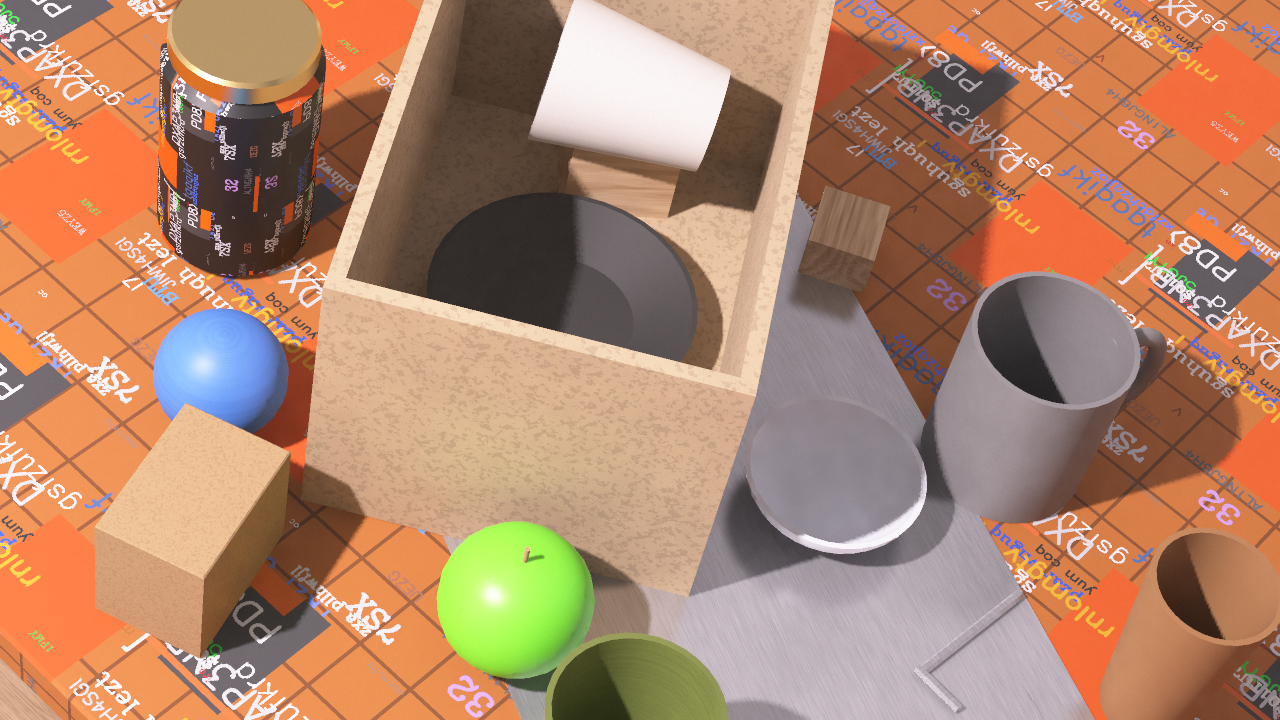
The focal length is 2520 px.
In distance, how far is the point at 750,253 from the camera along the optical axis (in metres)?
1.34

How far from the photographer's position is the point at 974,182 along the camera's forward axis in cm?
147.1

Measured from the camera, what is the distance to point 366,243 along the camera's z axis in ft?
3.88

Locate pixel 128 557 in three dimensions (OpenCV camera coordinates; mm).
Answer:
(-235, 91, 1156)

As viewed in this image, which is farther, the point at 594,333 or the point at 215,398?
the point at 594,333

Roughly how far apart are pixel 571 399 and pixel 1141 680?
0.31m

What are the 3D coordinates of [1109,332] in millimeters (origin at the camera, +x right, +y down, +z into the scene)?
(242, -14, 1300)

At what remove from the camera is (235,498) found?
3.837 feet

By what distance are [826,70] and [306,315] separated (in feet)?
1.21

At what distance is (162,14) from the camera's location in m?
1.45

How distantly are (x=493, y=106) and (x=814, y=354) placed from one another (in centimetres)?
23.8

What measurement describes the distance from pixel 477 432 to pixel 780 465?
0.645ft

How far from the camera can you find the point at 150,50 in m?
1.43

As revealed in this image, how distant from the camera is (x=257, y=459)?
1.19 m

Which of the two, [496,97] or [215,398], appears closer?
[215,398]

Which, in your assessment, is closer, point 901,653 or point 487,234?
point 901,653

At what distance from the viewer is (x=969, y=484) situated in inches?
51.58
